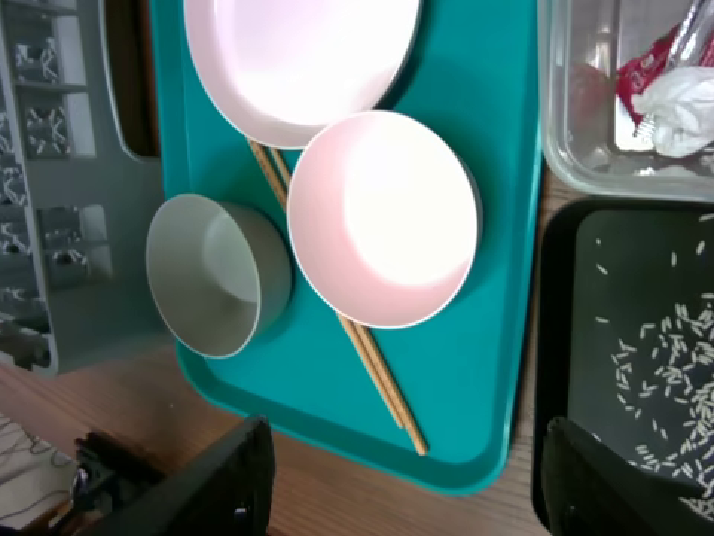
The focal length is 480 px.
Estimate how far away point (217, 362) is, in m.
0.424
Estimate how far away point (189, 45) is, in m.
0.337
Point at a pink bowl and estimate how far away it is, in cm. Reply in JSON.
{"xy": [383, 194], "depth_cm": 30.2}
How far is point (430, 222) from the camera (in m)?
0.291
